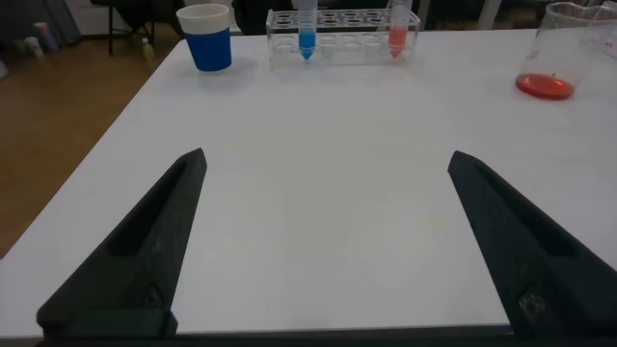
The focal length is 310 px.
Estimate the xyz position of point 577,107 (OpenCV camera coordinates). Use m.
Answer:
(0.371, -0.088, 0.417)

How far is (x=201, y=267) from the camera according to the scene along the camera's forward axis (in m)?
0.249

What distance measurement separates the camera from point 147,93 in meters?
0.457

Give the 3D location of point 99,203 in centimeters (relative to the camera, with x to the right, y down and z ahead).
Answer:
(-19.8, 3.0, 30.1)

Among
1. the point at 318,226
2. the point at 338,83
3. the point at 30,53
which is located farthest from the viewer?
the point at 30,53

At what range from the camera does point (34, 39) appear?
2.455 m

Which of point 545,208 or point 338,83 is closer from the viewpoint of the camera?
point 545,208

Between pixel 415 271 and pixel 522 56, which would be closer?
pixel 415 271

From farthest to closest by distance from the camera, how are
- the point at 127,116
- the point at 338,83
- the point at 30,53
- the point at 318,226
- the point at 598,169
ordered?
the point at 30,53 → the point at 338,83 → the point at 127,116 → the point at 598,169 → the point at 318,226

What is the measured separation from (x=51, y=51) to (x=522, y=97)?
3319mm

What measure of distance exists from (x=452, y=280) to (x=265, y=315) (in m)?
0.143

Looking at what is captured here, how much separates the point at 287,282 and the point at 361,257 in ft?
0.205

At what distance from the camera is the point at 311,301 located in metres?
0.227

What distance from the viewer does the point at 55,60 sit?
2.422m

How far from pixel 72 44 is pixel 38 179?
6.067 feet

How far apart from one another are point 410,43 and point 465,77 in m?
0.141

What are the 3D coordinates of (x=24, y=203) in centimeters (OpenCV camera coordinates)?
(-117.9, 13.2, 130.4)

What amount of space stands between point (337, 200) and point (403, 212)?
0.201 ft

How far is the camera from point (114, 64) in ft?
7.664

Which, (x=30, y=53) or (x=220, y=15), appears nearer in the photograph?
(x=220, y=15)

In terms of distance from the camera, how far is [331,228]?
275 mm

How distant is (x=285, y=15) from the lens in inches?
20.53

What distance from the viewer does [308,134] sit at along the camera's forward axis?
1.241ft
